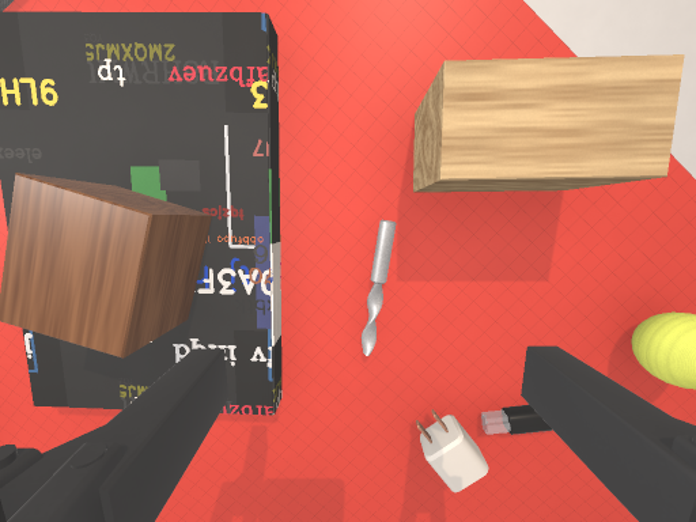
Give me the depth of the book at (165,143). In millimetres, please. Reply in plain English. -> Its depth is about 163 mm.
Which is the closer of the two, the plug at (513,420) or the block at (547,123)? Reply in plain English. -> Looks like the block.
Would the spot at (532,150) be farther from the viewpoint than the ball at (668,347)? Reply YES or NO. -> NO
How far off is the charger at (451,453) from whoever took this picture? In millimetres, please. Reply in plain English. -> It's about 180 mm away.
Estimate the camera's range to the spot at (471,269). In millimetres, please. Reply in plain English. -> Maybe 189 mm.
